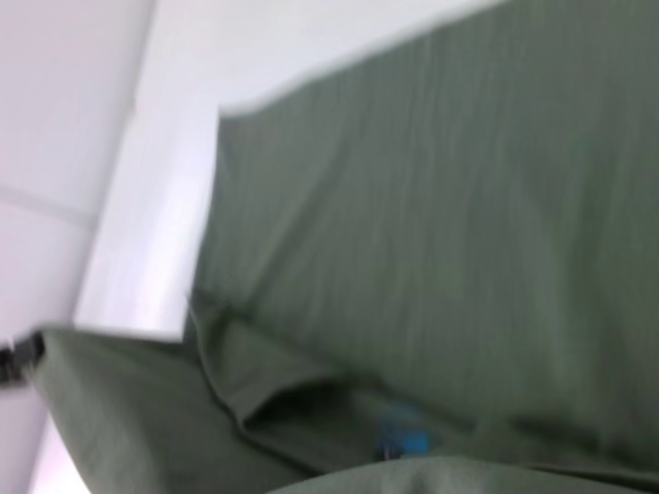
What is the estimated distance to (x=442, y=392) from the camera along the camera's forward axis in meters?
0.351

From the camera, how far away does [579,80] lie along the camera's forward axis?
1.106 ft

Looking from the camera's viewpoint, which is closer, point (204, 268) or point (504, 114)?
point (504, 114)

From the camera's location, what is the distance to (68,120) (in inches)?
33.93

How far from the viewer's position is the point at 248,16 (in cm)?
69.0

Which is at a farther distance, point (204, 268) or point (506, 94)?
point (204, 268)

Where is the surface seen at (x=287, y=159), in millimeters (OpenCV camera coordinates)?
(-42, -78, 543)

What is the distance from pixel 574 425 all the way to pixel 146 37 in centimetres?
84.7

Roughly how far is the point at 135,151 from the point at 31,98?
0.145m

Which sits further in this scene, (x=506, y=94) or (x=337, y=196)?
(x=337, y=196)

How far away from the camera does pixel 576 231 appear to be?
0.313 meters

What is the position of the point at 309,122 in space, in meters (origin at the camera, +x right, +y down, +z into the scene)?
(-0.022, -0.107, 0.532)

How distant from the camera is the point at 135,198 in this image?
0.817 m

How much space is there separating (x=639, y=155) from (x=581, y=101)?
0.052 meters

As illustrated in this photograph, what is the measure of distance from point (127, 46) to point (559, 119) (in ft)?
2.444

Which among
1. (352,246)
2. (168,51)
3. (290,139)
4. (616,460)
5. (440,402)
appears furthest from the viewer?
(168,51)

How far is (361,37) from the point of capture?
507 mm

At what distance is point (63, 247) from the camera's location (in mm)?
860

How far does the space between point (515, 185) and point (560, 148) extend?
0.101ft

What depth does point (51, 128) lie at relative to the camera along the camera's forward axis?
84.8 centimetres

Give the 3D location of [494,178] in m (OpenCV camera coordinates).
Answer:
(0.092, -0.041, 0.363)

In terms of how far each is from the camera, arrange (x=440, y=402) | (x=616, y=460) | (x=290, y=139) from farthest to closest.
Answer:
1. (x=290, y=139)
2. (x=440, y=402)
3. (x=616, y=460)

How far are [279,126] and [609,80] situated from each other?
12.29 inches
